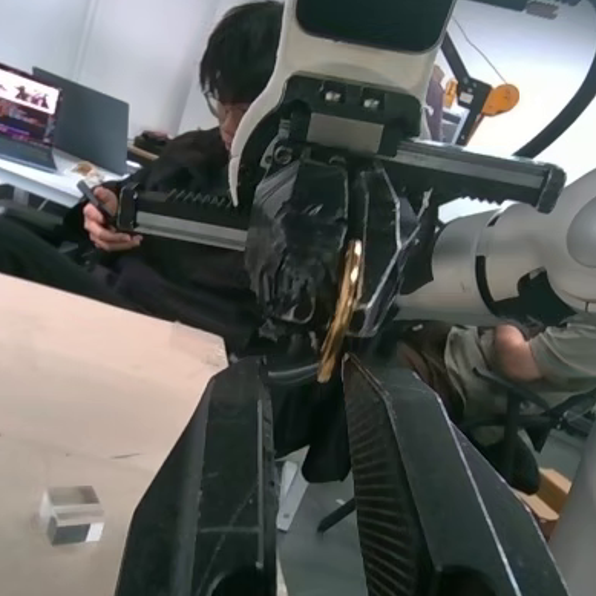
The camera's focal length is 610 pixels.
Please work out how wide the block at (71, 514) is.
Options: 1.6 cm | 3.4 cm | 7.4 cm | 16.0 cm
3.4 cm
